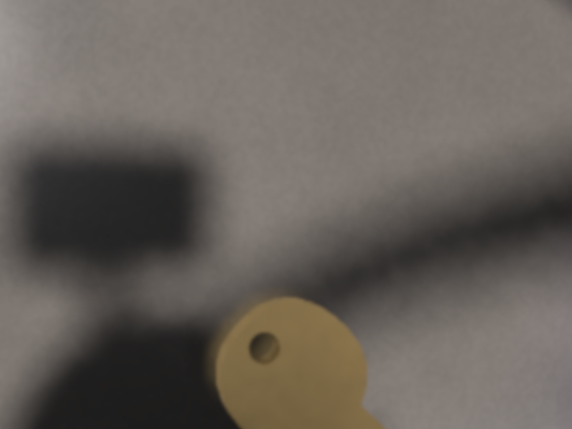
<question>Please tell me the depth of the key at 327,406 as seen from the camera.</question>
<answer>~0.084 metres</answer>
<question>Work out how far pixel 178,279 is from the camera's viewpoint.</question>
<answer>~0.083 metres</answer>
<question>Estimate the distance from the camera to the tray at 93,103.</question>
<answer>~0.079 metres</answer>
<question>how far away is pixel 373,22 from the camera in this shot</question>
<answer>~0.089 metres</answer>
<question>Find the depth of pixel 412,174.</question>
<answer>~0.091 metres</answer>
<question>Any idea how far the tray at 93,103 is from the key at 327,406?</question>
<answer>~0.049 metres</answer>
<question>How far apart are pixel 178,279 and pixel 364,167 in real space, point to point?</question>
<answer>~0.029 metres</answer>
